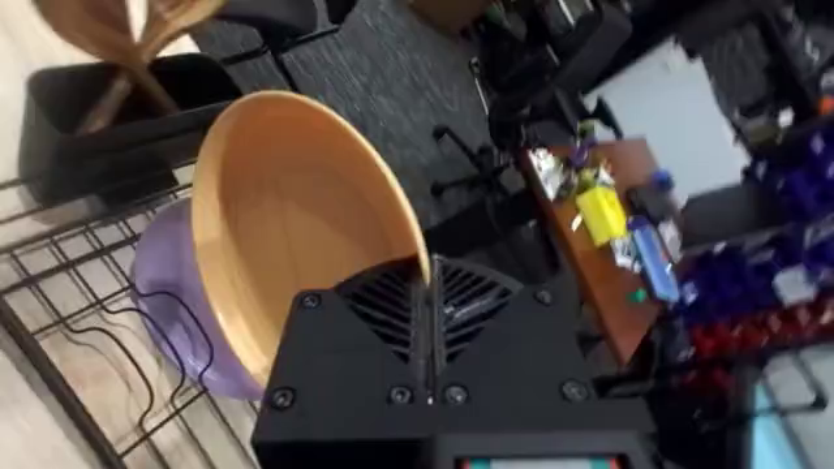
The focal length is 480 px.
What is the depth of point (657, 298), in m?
1.724
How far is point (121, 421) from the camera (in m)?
0.373
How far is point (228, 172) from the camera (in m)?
0.241
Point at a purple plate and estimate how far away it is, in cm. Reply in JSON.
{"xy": [176, 319], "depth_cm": 40.5}
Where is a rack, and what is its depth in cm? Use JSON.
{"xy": [52, 331], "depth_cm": 36.4}
